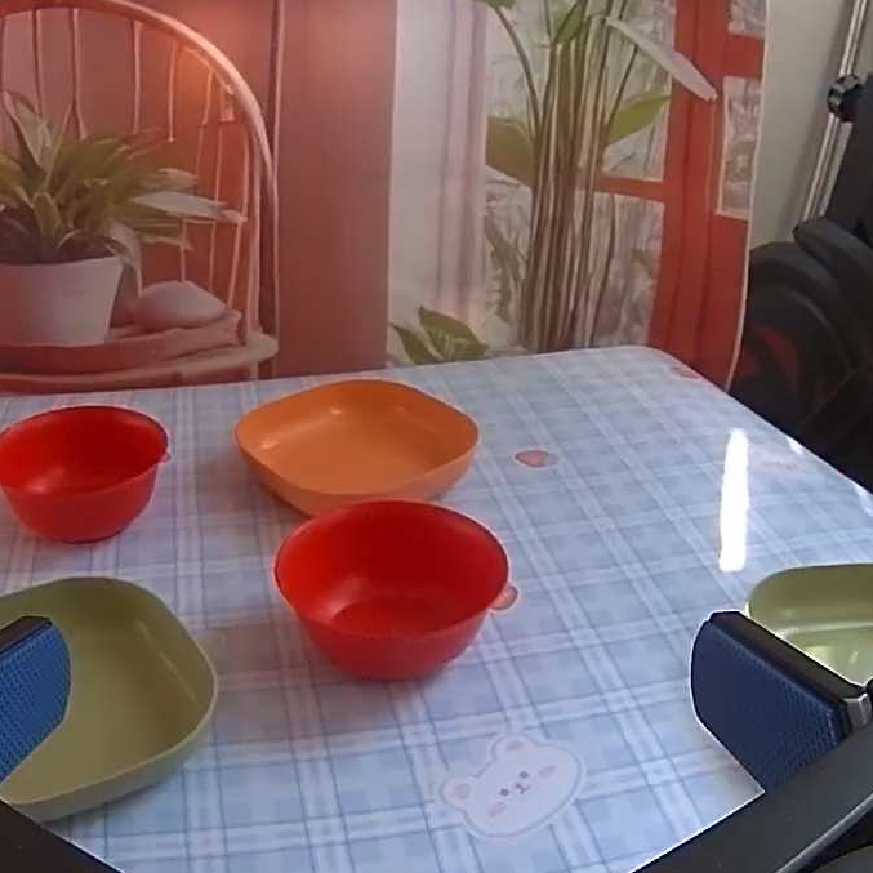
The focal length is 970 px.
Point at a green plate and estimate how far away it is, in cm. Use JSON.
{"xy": [864, 620], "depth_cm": 50.5}
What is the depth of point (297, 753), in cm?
43.4
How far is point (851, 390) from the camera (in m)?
0.959
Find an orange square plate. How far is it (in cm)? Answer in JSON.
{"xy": [348, 440], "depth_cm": 70.2}
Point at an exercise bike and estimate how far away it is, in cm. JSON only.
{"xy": [858, 352], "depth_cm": 98.2}
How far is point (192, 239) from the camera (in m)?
0.927
